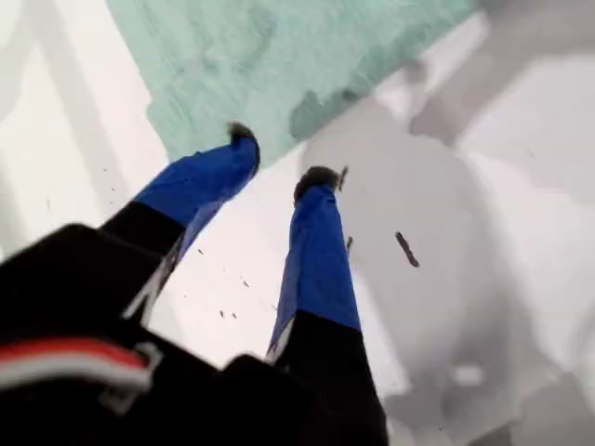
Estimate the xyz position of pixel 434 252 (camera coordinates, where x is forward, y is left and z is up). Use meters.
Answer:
(0.196, -0.060, -0.013)

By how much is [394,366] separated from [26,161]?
0.330m

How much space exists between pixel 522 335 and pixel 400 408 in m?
0.072

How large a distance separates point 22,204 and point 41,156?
0.061 metres

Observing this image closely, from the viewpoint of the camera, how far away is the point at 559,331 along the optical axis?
176mm

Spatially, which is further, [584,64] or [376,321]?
[376,321]

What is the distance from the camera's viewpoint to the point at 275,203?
238 millimetres

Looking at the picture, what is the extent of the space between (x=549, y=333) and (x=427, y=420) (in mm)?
74

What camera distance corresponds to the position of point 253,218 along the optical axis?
25.0 cm

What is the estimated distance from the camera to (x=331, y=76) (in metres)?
0.202

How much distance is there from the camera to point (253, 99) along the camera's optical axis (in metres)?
0.228

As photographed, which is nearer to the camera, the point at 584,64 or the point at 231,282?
the point at 584,64

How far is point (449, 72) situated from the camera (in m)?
0.176

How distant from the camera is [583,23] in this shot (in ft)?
0.492

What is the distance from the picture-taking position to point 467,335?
7.74 inches

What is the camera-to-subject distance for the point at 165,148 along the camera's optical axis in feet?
0.901

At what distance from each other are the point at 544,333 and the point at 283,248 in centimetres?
12.5

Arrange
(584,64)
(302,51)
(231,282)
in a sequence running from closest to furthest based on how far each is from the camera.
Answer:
1. (584,64)
2. (302,51)
3. (231,282)

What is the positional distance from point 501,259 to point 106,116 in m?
0.253

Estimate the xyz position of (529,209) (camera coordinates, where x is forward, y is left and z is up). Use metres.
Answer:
(0.172, -0.088, 0.005)

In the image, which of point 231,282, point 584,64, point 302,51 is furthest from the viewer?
point 231,282

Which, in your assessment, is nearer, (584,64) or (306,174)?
(584,64)

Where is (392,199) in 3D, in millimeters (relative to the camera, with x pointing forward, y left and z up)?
(201, -43, 11)
